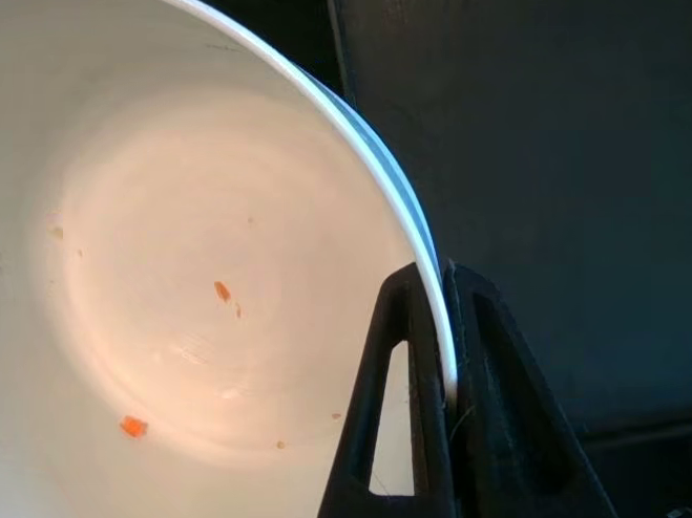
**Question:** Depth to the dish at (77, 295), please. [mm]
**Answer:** Around 184 millimeters.

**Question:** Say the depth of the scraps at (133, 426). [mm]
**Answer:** Roughly 185 millimeters from the viewpoint.

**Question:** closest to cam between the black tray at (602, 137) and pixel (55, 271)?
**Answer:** Pixel (55, 271) is closer to the camera.

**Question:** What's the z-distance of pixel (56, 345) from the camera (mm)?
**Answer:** 185 millimeters.

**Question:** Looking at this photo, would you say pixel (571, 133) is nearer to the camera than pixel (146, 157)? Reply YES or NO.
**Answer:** NO.

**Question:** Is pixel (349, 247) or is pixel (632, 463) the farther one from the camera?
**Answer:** The more distant is pixel (632, 463).

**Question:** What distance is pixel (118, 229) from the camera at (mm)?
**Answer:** Estimated at 178 millimeters.

